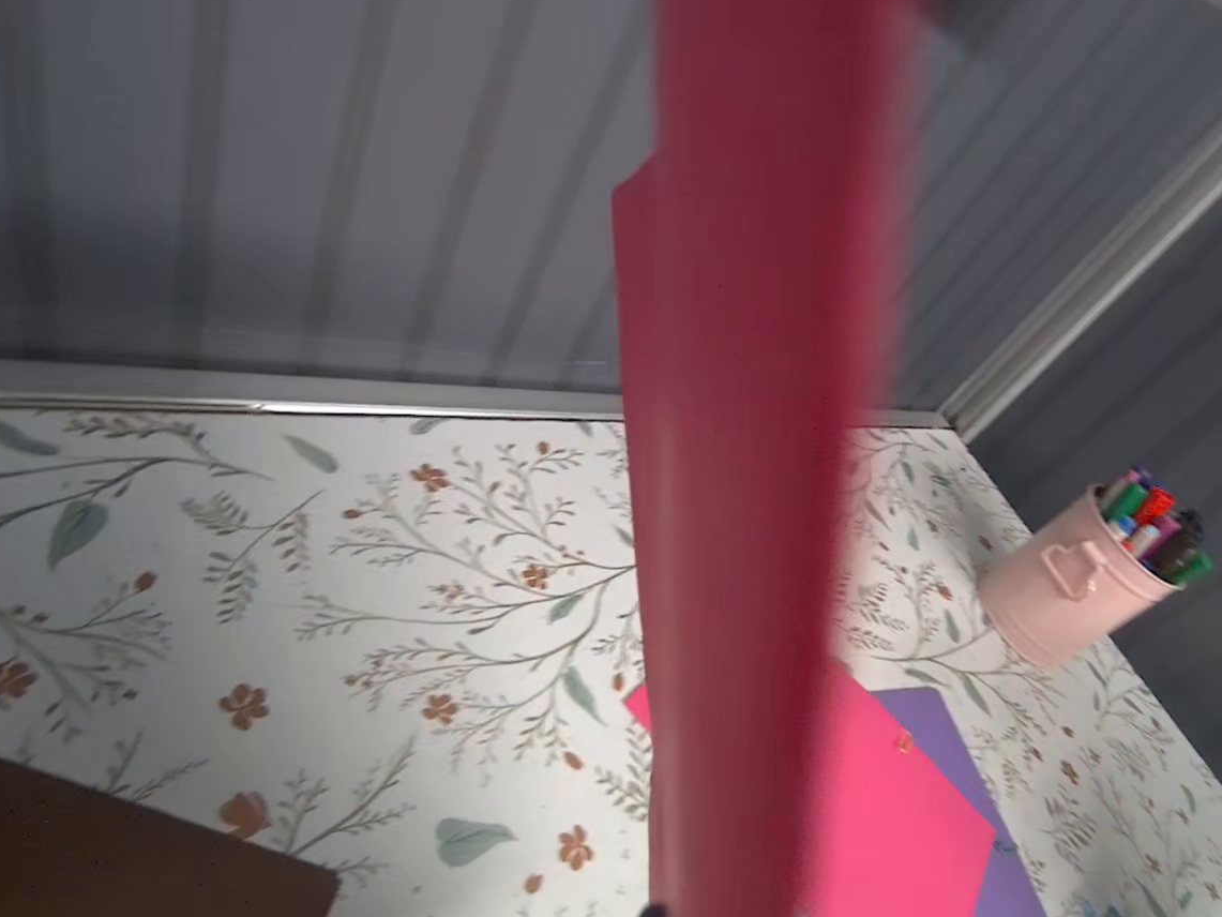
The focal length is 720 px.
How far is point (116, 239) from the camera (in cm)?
31.8
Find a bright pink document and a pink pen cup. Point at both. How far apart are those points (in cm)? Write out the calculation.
Bright pink document: pixel (899, 846), depth ≈ 40.3 cm
Pink pen cup: pixel (1070, 588), depth ≈ 54.5 cm
Gap in the image plane ≈ 21.4 cm
Depth gap = 54.5 − 40.3 = 14.2 cm
Distance = √(gap in the image plane² + depth gap²) = √(21.4² + 14.2²) = 25.7 cm
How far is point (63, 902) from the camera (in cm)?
22.0
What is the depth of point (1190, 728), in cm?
70.8
